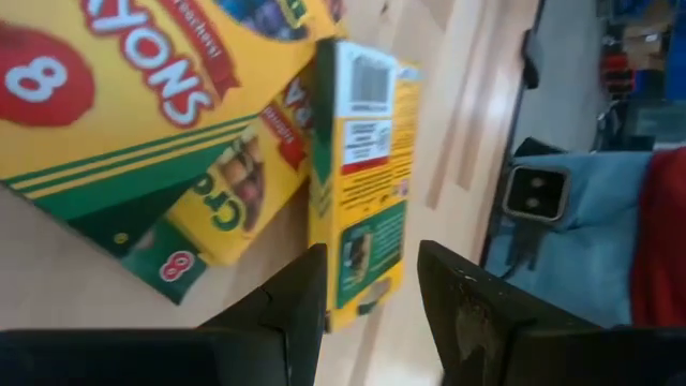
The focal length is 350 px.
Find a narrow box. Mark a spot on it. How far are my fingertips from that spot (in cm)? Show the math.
Where the fingertips would meet: at (377, 257), depth ~ 11.0 cm
Narrow box: at (358, 183), depth ~ 14.2 cm
Ahead = object depth - fingertip depth = 14.2 - 11.0 = 3.2 cm
Right of the fingertips ~ -0.5 cm
Down from the fingertips ~ -2.4 cm
Distance = sqrt(ahead**2 + right**2 + down**2) = sqrt(3.2**2 + (-0.5)**2 + (-2.4)**2) = 4.0 cm
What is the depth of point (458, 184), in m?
0.250
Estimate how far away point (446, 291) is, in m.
0.083
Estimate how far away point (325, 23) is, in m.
0.134
